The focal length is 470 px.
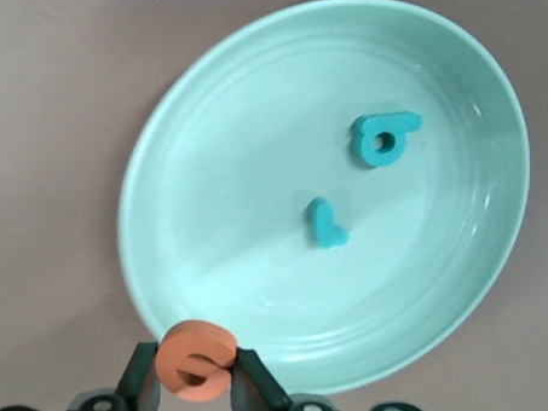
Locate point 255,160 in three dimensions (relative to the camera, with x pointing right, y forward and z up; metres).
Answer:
(-0.009, 0.220, 0.021)

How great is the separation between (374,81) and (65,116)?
0.140 m

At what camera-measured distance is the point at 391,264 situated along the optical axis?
26.3 cm

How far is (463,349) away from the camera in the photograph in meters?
0.308

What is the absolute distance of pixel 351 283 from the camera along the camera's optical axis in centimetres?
26.1

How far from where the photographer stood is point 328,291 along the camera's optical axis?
0.259 metres

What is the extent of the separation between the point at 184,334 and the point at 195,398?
2.3cm

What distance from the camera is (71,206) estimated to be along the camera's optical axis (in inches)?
8.26

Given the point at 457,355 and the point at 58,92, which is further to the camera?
the point at 457,355

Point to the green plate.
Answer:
(206, 213)

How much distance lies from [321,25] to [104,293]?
6.41 inches

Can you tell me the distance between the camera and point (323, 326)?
0.265 metres

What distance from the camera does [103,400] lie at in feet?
0.380

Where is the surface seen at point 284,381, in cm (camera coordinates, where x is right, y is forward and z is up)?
(0.6, 25.9, -9.7)

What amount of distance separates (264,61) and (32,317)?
0.169 metres

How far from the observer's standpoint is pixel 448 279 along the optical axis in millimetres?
267

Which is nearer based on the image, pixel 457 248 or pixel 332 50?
pixel 332 50

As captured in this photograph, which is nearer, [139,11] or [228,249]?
[139,11]
